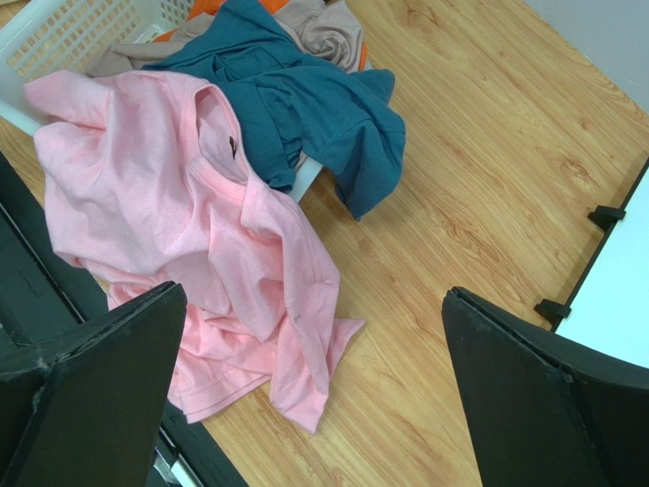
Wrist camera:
Where along the depth axis is point (x=211, y=233), counting from the camera? [inches] A rough figure will do.
Answer: 15
Work out how far point (x=251, y=226) is from the camera's viewpoint. [inches] A rough figure will do.
Answer: 15
What depth would a depth sensor at the camera report for point (x=416, y=461)? [inches] A rough figure will do.
Answer: 18
From the camera, how far is point (x=154, y=281)? [inches] A rough figure will do.
Answer: 17
Depth of point (x=446, y=59) from the viewer? [inches] A rough figure will do.
Answer: 24
